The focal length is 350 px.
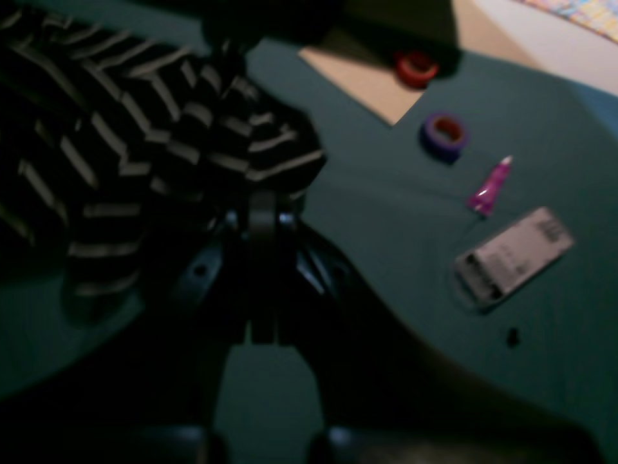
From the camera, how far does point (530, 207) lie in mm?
416

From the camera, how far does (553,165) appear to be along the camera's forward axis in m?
0.46

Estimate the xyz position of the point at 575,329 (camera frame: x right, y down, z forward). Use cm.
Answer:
(25.4, 9.4, 36.8)

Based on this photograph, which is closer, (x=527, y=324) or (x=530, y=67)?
(x=527, y=324)

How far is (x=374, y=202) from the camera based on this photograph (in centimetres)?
35.2

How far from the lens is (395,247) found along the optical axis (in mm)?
338

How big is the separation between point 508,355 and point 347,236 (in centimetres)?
17.7

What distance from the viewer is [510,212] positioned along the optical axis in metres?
0.40

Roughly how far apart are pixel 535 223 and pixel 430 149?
0.13 meters

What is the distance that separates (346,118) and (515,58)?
318mm

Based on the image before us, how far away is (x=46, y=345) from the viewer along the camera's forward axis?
0.693ft

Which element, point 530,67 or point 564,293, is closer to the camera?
point 564,293

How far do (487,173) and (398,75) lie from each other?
15.4 cm

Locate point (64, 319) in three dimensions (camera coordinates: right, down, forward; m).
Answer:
(-0.165, 0.059, 0.220)

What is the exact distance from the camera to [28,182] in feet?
0.70

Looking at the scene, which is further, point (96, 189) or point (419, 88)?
point (419, 88)

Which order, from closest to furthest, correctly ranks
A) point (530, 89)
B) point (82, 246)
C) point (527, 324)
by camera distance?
1. point (82, 246)
2. point (527, 324)
3. point (530, 89)

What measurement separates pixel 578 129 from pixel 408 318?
1.277 feet

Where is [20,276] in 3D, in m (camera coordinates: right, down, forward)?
(-0.198, 0.030, 0.220)

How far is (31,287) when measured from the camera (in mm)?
221

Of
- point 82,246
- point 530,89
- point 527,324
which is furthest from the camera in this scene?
point 530,89

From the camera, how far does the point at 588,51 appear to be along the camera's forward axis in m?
0.60

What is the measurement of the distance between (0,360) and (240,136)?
220mm
